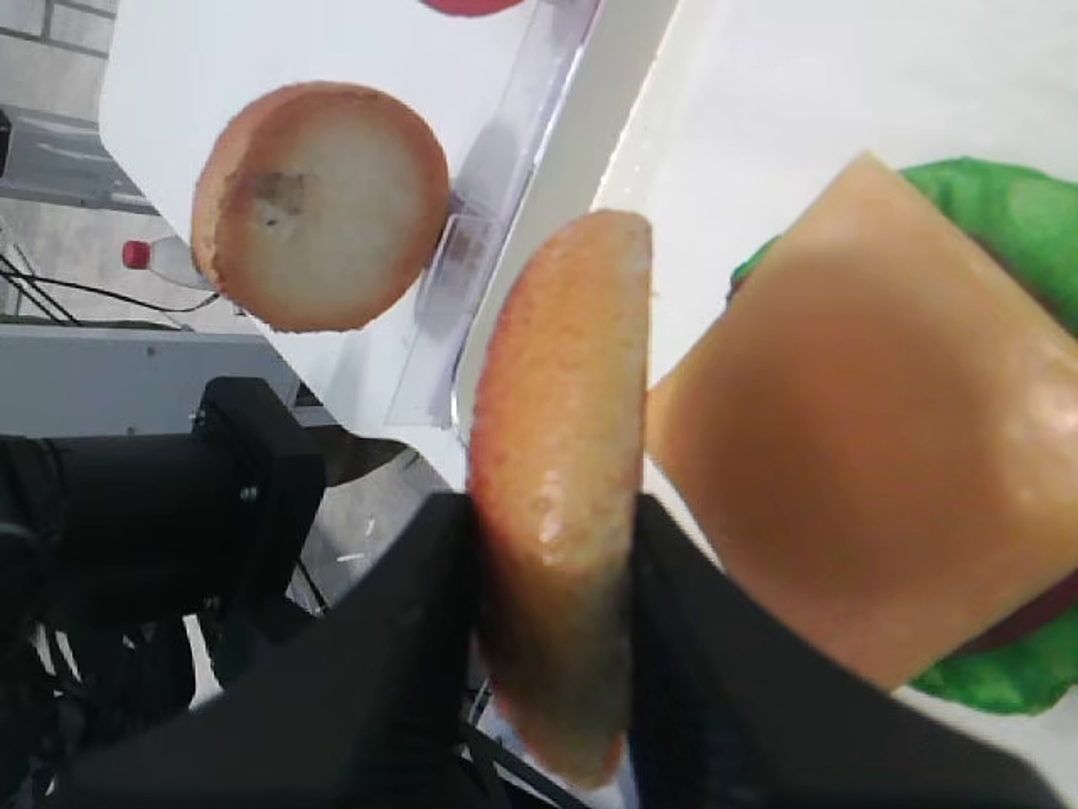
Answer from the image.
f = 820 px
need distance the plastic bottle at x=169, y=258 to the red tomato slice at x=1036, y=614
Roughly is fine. around 105 centimetres
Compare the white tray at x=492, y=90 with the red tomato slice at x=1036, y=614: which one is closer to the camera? the red tomato slice
